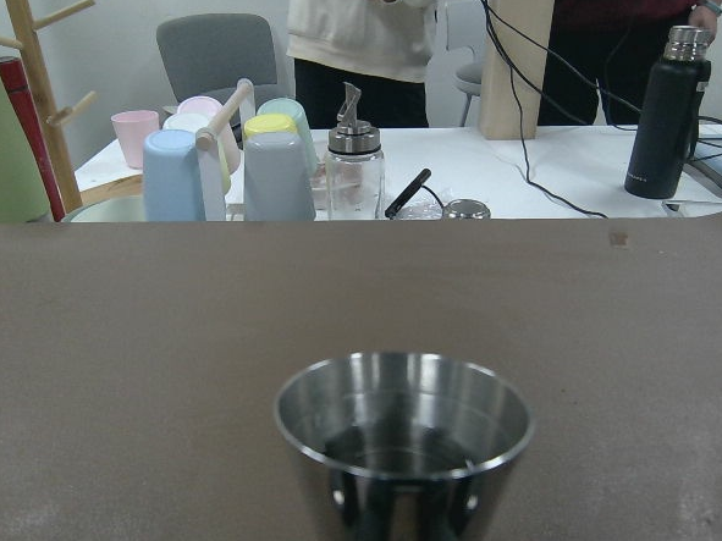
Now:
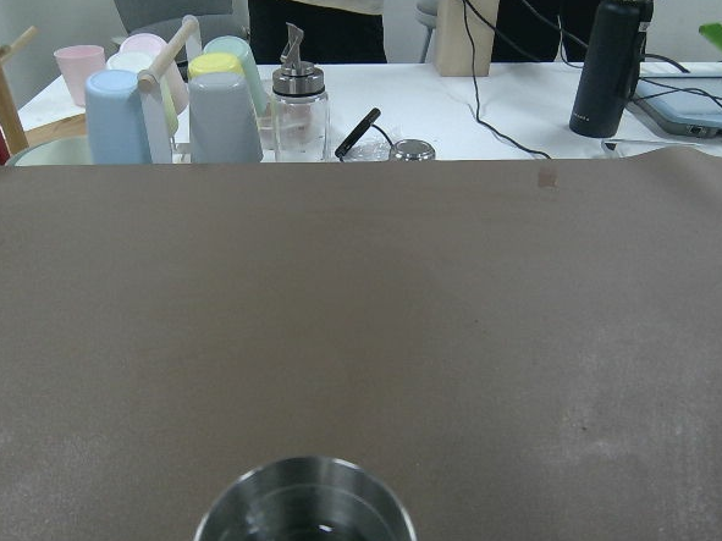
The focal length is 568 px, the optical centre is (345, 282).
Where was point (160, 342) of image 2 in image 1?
[216, 407]
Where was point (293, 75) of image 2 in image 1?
[350, 133]
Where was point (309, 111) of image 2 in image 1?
[362, 171]
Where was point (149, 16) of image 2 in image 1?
[198, 86]
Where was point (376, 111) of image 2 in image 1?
[427, 172]
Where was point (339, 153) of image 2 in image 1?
[389, 213]
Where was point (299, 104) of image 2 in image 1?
[355, 163]
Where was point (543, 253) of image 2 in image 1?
[625, 316]
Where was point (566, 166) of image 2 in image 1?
[637, 226]
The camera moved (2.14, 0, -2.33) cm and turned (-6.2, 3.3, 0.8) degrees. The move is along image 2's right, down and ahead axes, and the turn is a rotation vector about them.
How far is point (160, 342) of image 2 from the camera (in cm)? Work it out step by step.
Same point in image 1: (216, 407)
Lens distortion: small
Corrected for the turn = (216, 407) rotated by (6.2, -3.3, -0.8) degrees = (185, 347)
Disparity in x = 185 - 160 = 25 px
Pixels from centre = 185 - 345 = -160 px
Depth = (focal length × move right - pixels from centre × move ahead) / disparity = (568 × 2.14 - (-160) × (-2.33)) / 25 = (1215.52 - 372.8) / 25 = 842.72 / 25 = 33.7 cm
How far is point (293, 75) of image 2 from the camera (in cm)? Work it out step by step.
Same point in image 1: (350, 133)
Lens distortion: small
Corrected for the turn = (350, 133) rotated by (6.2, -3.3, -0.8) degrees = (314, 65)
Disparity in x = 314 - 293 = 21 px
Pixels from centre = 314 - 345 = -31 px
Depth = (focal length × move right - pixels from centre × move ahead) / disparity = (568 × 2.14 - (-31) × (-2.33)) / 21 = (1215.52 - 72.23) / 21 = 1143.29 / 21 = 54.4 cm
